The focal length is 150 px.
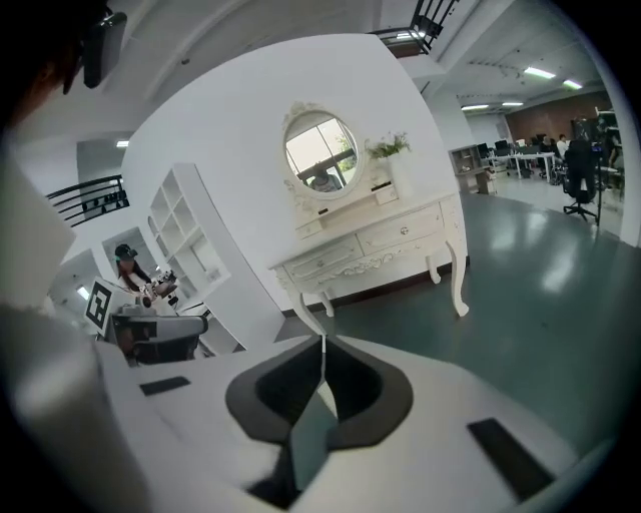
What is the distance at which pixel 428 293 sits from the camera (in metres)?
1.009

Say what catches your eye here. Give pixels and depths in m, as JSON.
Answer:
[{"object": "dressing table", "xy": [371, 240], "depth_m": 0.644}]

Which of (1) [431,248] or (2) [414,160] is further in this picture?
(2) [414,160]

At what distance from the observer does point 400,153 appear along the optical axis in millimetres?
614

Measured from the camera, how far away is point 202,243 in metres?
1.377

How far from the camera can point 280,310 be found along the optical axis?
5.023 feet

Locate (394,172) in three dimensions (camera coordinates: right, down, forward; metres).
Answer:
(0.364, -0.451, 0.669)

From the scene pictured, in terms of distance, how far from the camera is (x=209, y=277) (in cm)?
145.7

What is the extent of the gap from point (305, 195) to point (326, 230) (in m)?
0.314

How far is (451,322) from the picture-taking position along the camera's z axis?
73.1 cm

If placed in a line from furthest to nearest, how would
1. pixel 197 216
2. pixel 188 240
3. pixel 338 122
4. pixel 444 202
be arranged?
pixel 188 240 → pixel 197 216 → pixel 338 122 → pixel 444 202

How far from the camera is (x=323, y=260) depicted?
0.701 metres

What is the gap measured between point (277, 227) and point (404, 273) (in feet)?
3.510

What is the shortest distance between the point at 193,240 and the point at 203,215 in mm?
467

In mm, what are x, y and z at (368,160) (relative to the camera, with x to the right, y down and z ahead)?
(275, -614, 808)

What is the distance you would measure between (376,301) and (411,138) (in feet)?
3.986

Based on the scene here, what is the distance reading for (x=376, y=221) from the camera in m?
0.600

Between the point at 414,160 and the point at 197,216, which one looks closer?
the point at 414,160
